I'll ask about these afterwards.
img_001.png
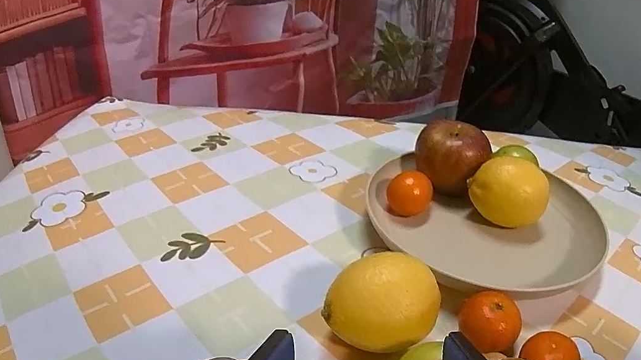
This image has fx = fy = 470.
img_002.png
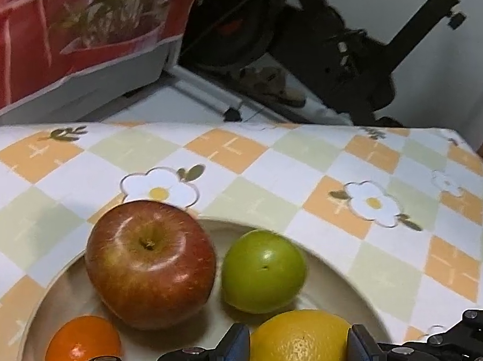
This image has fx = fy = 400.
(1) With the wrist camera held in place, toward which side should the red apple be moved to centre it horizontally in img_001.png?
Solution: Left.
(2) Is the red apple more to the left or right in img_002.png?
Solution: Left.
